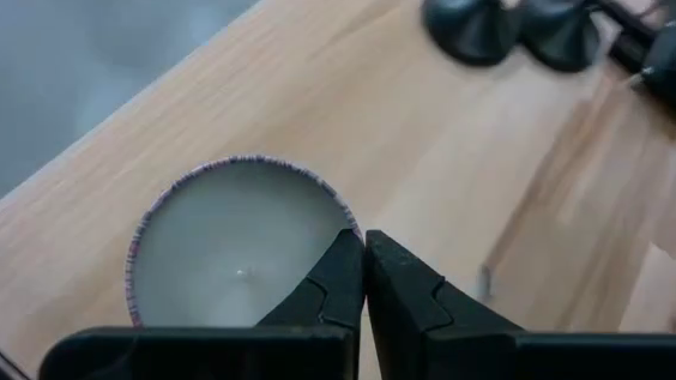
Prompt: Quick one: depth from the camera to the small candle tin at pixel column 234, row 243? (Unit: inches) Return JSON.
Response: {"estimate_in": 4.4}

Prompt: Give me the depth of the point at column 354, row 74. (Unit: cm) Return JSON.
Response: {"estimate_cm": 23.1}

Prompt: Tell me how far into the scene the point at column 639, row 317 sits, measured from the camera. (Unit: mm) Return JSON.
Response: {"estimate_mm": 400}

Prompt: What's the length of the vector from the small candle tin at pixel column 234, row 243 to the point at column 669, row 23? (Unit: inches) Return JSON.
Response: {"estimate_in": 26.9}

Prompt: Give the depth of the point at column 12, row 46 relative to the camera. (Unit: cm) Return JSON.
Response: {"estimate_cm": 118.1}

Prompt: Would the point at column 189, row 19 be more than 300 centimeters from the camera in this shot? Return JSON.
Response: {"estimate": false}

